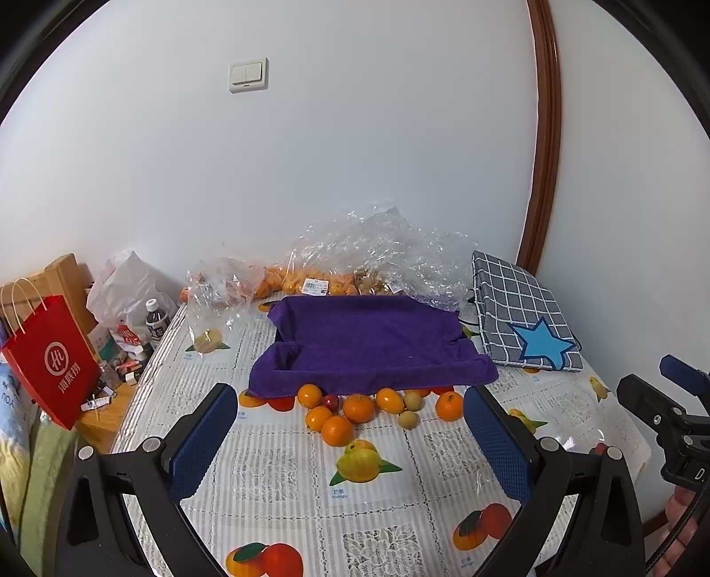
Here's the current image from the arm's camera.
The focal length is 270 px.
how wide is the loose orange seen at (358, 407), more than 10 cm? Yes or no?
no
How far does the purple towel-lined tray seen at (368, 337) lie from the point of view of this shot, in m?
0.497 m
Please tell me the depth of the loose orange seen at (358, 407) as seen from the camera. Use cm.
33.9 cm
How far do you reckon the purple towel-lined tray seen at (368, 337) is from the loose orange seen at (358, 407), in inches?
6.9 in
